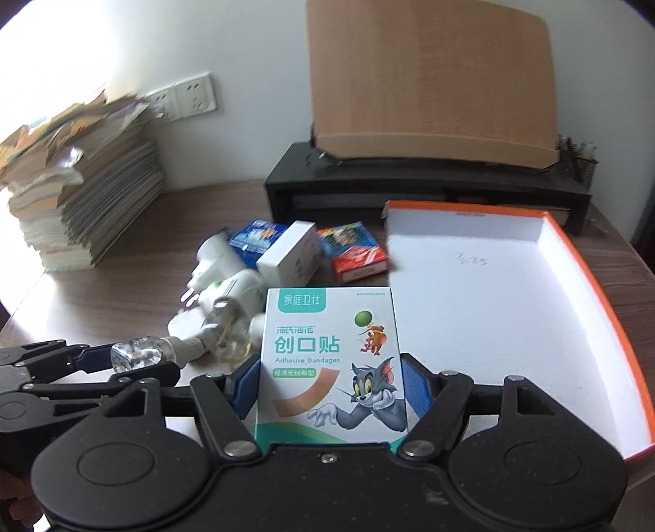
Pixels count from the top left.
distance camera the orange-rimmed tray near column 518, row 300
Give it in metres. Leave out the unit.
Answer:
0.284
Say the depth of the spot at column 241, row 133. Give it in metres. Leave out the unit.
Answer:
0.540
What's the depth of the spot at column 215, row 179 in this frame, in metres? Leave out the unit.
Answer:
0.614
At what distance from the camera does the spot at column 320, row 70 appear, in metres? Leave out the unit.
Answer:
0.355
